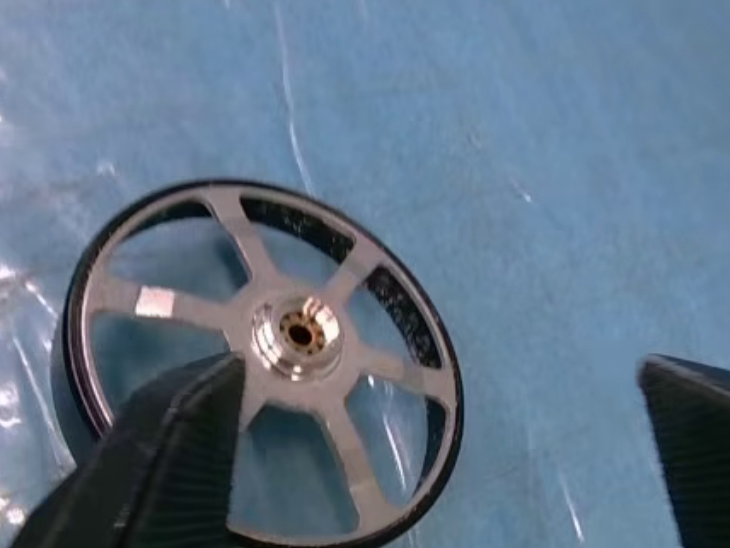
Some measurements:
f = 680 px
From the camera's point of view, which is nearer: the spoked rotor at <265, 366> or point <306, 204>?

the spoked rotor at <265, 366>

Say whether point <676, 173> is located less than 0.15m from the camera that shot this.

no

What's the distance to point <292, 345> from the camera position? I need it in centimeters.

13.9cm

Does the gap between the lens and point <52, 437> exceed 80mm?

yes

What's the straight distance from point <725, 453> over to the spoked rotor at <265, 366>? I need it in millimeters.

85mm

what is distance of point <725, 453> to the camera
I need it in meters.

0.080m

